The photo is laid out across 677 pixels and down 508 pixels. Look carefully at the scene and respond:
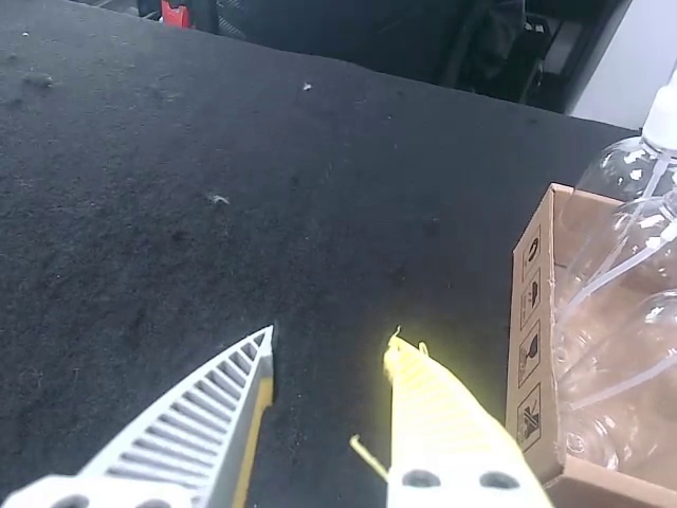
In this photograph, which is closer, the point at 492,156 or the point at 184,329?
the point at 184,329

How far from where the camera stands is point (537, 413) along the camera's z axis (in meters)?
0.18

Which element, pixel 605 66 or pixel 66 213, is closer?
pixel 66 213

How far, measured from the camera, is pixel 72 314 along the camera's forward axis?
239 mm

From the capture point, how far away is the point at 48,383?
214 millimetres

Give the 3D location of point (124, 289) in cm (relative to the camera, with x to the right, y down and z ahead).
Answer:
(-10.5, 2.1, 25.2)

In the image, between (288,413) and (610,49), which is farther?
(610,49)

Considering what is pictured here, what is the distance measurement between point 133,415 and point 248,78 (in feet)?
0.96

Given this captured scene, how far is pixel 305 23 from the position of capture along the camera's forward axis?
0.62m

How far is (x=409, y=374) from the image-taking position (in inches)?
4.46

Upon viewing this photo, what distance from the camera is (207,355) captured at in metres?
0.23

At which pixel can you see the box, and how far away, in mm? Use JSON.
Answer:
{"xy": [534, 316], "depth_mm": 221}

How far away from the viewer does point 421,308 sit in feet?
0.86

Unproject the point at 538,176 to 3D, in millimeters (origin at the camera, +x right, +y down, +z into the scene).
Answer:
(157, -53, 355)

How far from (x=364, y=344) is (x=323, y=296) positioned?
0.04 meters

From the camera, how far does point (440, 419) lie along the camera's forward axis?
9.4 centimetres

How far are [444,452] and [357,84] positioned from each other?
0.38 meters

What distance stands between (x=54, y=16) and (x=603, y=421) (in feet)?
1.77
